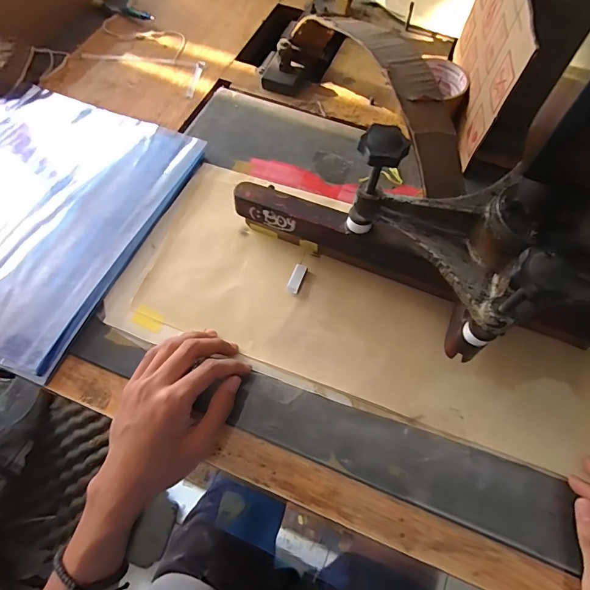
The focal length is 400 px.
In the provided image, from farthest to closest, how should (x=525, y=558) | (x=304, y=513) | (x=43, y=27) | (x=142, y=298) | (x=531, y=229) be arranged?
(x=304, y=513)
(x=43, y=27)
(x=142, y=298)
(x=525, y=558)
(x=531, y=229)

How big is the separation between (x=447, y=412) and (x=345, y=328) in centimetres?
11.8

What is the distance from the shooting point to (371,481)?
333 millimetres

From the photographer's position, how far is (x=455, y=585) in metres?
1.039

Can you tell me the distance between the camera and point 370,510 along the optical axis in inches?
12.80

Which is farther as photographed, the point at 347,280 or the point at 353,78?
the point at 353,78

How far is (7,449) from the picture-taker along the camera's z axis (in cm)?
115.1

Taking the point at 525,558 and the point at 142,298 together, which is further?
the point at 142,298

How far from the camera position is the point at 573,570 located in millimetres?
305

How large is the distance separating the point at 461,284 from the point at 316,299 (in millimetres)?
145

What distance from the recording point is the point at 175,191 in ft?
1.516

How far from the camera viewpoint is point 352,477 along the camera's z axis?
13.15 inches

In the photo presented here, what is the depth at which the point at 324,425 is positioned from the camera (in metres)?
0.347

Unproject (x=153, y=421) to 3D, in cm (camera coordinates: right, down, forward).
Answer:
(-10.7, 9.6, 30.6)

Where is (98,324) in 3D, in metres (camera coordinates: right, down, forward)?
(-0.190, 0.029, 0.389)

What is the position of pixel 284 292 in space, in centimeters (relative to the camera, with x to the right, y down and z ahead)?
(-1.1, -0.3, 40.6)

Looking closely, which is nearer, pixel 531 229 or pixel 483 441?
pixel 531 229

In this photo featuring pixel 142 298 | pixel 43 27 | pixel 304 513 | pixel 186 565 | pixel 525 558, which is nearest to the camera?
pixel 525 558

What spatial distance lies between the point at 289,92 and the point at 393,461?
0.485m

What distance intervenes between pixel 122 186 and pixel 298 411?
0.312 m

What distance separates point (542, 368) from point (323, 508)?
242 mm

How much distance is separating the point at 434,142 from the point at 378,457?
287 mm

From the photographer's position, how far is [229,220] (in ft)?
1.471
